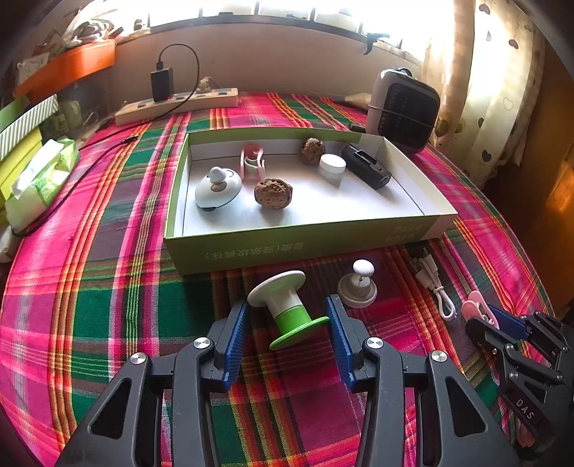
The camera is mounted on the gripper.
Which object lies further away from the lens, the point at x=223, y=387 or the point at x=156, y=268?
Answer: point at x=156, y=268
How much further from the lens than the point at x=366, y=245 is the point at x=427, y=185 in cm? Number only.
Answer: 3.8
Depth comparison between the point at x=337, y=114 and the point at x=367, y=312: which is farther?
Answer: point at x=337, y=114
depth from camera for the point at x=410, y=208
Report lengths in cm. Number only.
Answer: 21.1
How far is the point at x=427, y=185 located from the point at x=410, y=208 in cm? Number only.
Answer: 3.3
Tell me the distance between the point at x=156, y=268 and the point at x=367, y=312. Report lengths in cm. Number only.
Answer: 14.5
